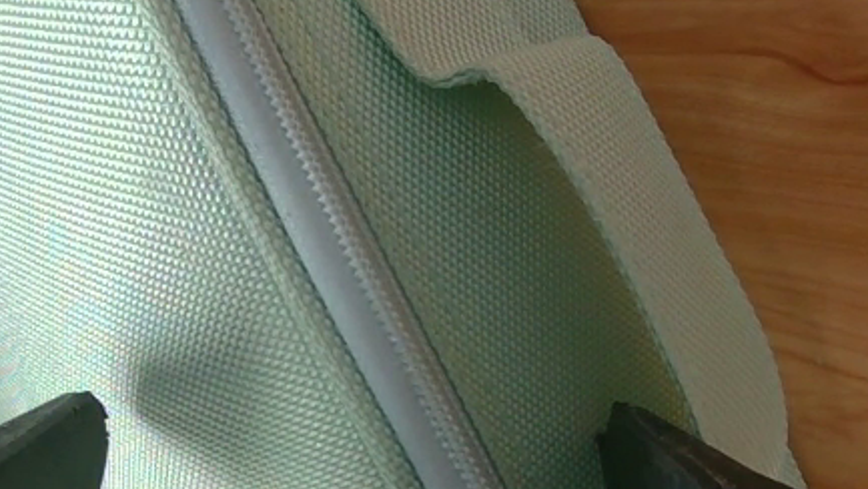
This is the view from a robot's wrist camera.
What is the current distance between the fingertips and the kit located at x=205, y=339 (metres)? Answer: 0.029m.
